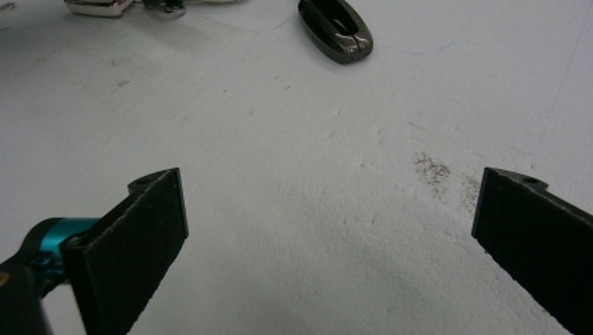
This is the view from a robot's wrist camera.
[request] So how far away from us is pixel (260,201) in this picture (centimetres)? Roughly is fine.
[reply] The distance from the camera to pixel (260,201) comes out to 16 centimetres.
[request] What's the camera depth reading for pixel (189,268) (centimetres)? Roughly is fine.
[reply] The distance from the camera to pixel (189,268) is 14 centimetres.
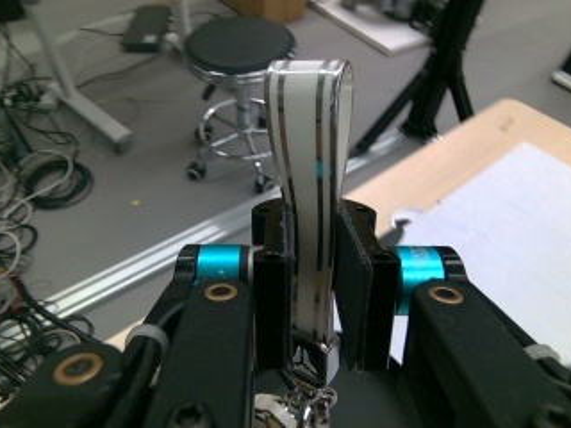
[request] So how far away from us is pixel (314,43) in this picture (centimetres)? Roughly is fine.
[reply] The distance from the camera to pixel (314,43) comes out to 201 centimetres.
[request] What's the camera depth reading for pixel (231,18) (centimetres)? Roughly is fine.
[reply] The distance from the camera to pixel (231,18) is 115 centimetres.
